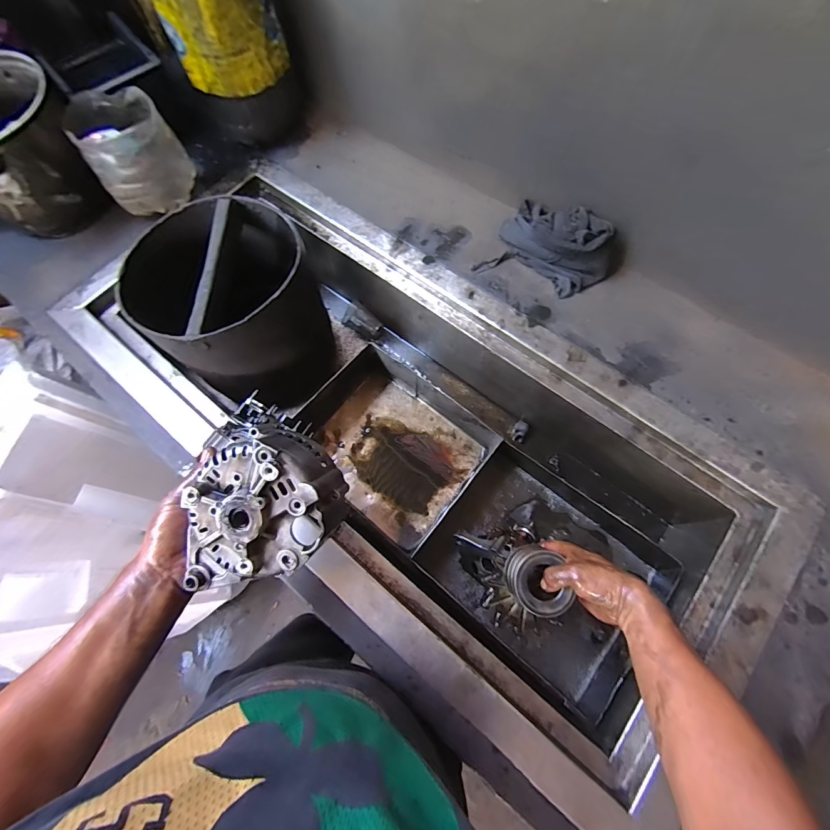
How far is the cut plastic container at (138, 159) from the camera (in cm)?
74.3
